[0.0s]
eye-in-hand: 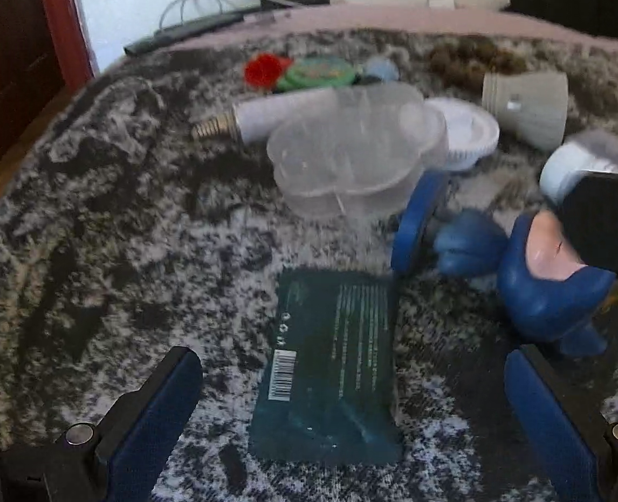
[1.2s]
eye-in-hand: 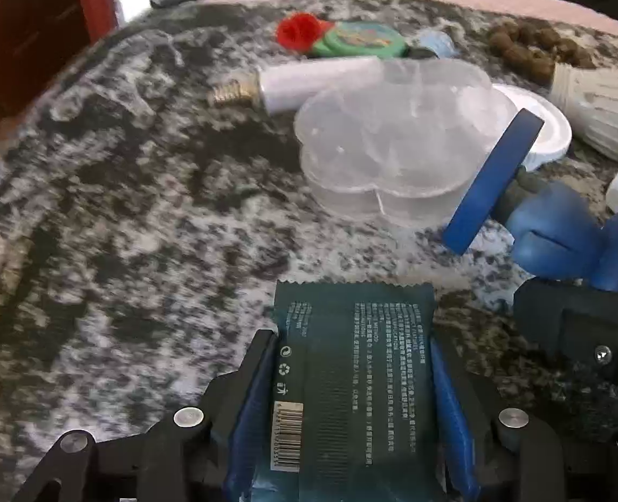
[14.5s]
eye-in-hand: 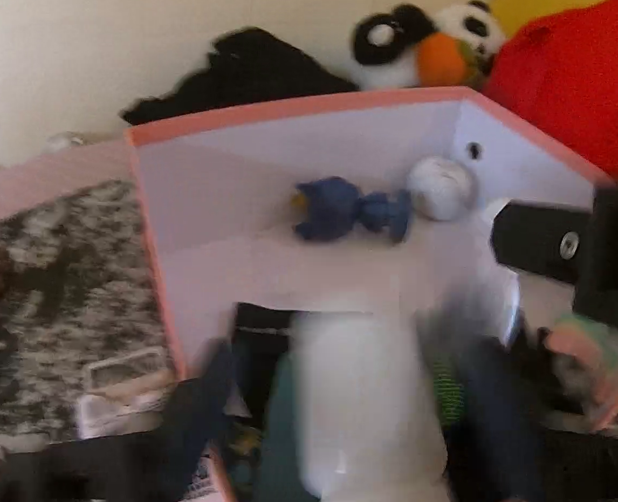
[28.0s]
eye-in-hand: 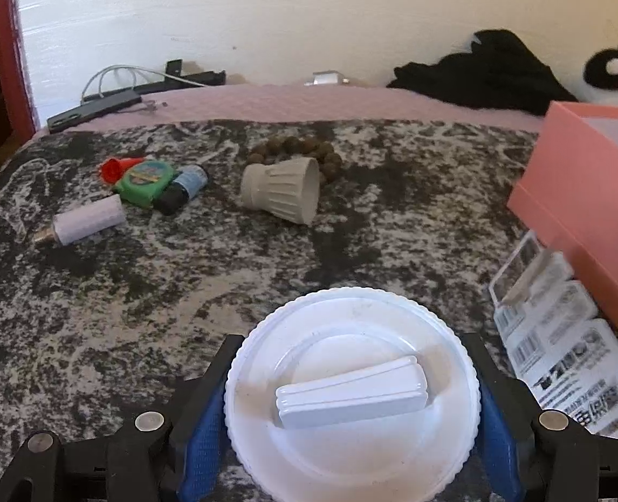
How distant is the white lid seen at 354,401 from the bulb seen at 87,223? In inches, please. 12.5
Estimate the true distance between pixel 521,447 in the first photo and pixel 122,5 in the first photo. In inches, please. 32.4
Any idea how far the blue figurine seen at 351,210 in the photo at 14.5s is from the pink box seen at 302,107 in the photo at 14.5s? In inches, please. 3.9
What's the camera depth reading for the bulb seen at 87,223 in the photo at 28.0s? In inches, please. 12.2
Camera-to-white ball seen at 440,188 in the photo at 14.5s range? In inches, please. 14.5
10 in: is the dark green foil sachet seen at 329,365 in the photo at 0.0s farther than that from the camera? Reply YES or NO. NO
